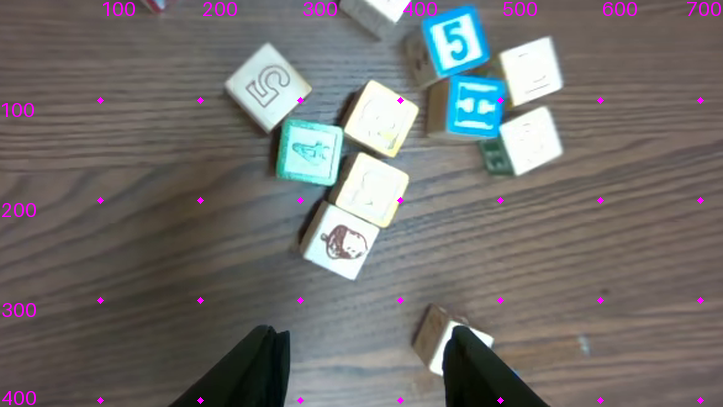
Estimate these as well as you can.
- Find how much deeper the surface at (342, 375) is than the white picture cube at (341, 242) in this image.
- 1.5 inches
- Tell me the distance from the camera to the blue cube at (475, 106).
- 8.3 inches
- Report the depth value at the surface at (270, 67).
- 7.5 inches
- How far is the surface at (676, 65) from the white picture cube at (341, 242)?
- 10.2 inches
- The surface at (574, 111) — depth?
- 10.2 inches
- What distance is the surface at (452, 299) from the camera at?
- 9.9 inches
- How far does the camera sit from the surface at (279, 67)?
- 7.5 inches
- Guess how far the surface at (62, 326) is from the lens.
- 8.2 inches
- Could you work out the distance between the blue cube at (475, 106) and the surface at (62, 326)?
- 9.8 inches
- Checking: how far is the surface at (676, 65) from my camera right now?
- 10.7 inches
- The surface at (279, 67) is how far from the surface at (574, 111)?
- 7.4 inches
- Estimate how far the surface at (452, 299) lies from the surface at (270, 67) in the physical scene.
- 6.8 inches
